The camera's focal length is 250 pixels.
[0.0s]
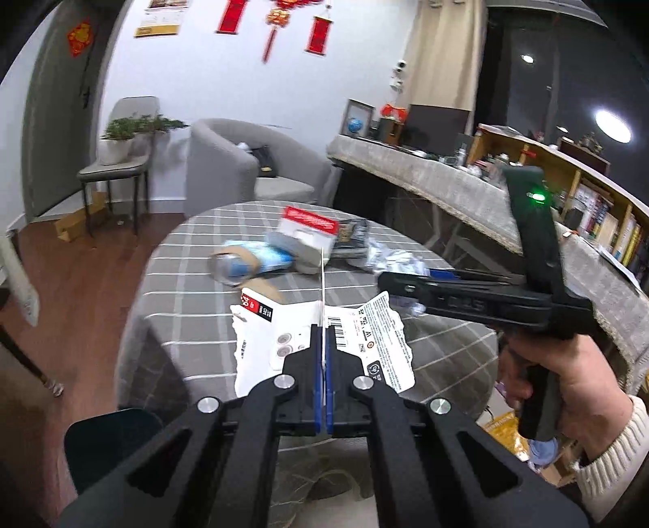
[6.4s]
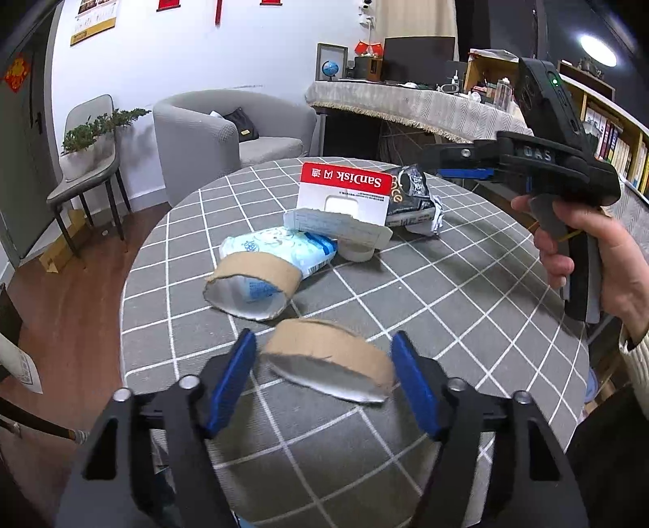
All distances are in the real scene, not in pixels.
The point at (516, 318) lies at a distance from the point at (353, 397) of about 6 inches.
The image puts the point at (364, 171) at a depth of 7 inches.
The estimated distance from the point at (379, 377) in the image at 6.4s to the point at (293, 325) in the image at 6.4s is 2 inches.
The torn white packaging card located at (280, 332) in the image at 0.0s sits 6 inches from the camera.
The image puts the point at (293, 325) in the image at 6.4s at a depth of 4 inches.
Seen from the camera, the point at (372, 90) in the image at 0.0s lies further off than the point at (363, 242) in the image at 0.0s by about 49 inches.
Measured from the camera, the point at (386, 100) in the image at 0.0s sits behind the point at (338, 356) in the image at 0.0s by 60 inches.
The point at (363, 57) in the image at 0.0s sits 53 inches from the camera.
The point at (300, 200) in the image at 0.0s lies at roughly 50 inches from the camera.
